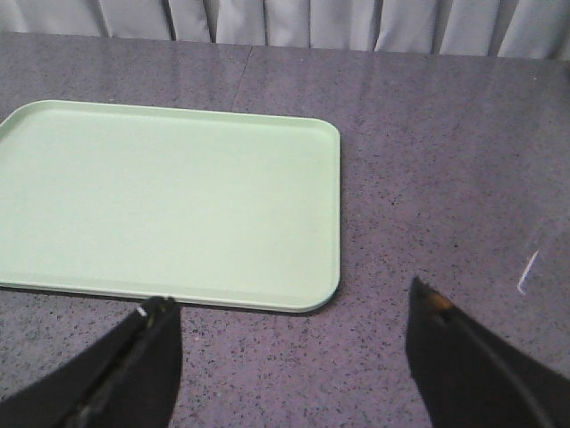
I want to know how far the spot at (26,366) is from the camera. In millimetres, please. Roughly is fine. Answer in JSON.
=> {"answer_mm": 298}
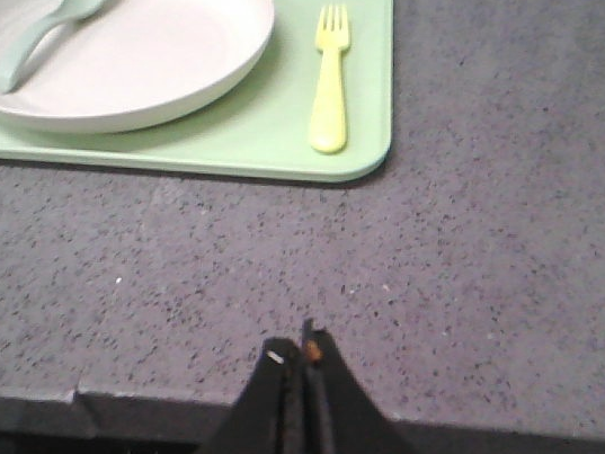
I want to know how far the spot at (169,412) is from the camera. In millimetres, please. Roughly is fine. Answer in JSON.
=> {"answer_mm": 239}
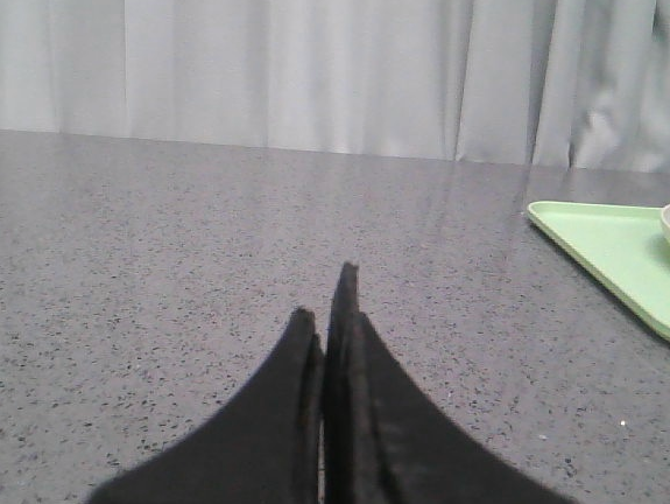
I want to know how far the spot at (542,308) is from the camera. In millimetres, please. Roughly is fine. Answer in JSON.
=> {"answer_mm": 376}
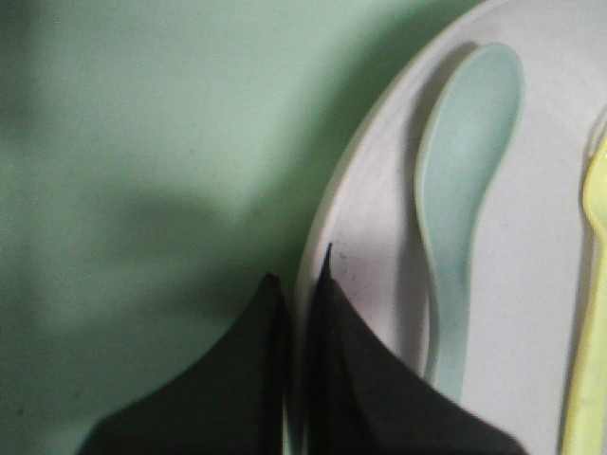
I want to know how far the spot at (41,303) is from the camera. In millimetres, please. Roughly is fine. Answer in JSON.
=> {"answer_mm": 101}
